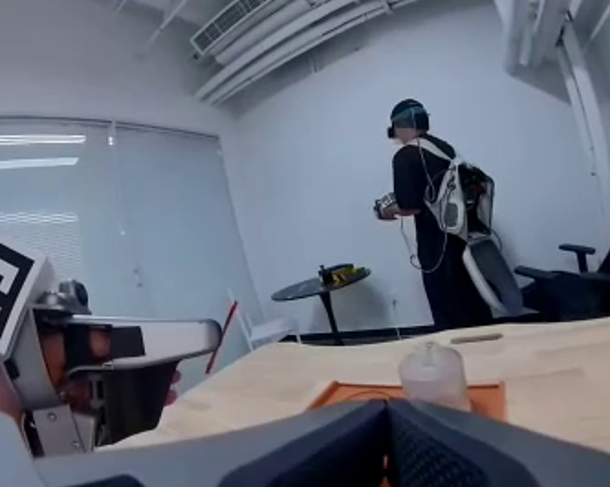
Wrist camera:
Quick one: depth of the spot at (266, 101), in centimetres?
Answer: ~268.1 cm
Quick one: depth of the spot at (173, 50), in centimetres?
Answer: ~245.3 cm
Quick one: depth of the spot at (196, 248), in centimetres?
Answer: ~246.0 cm
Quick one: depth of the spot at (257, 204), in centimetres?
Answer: ~275.5 cm
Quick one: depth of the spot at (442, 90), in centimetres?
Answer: ~175.8 cm
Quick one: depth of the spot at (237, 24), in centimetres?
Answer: ~188.0 cm
